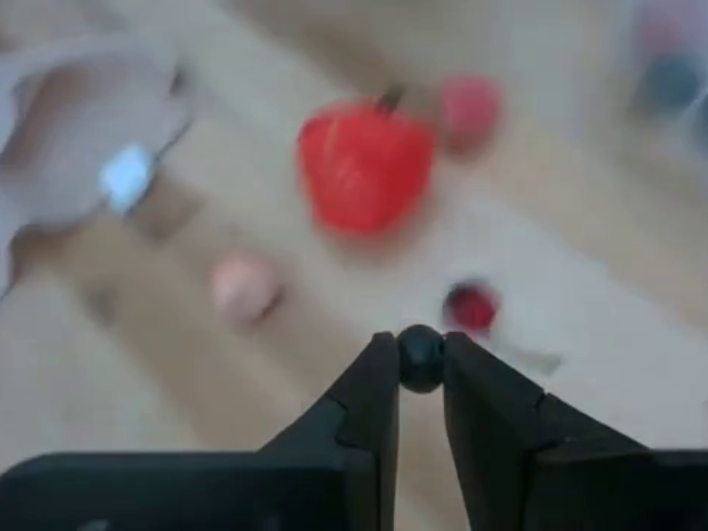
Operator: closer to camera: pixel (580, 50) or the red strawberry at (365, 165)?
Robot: Depth-wise, of pixel (580, 50) and the red strawberry at (365, 165), the nearer is the red strawberry at (365, 165).
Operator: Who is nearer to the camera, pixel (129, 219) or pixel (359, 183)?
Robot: From the camera's viewpoint, the closer of pixel (129, 219) and pixel (359, 183) is pixel (359, 183).
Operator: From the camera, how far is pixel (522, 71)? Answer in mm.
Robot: The camera is separated from pixel (522, 71) by 244 mm.
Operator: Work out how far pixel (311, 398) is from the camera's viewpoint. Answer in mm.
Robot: Measured from the camera, pixel (311, 398) is 210 mm away.
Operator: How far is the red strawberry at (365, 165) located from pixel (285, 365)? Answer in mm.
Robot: Taking depth into account, the red strawberry at (365, 165) and pixel (285, 365) are 95 mm apart.
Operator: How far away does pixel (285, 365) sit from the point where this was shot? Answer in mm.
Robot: Along the camera's viewing axis, pixel (285, 365) is 217 mm out.
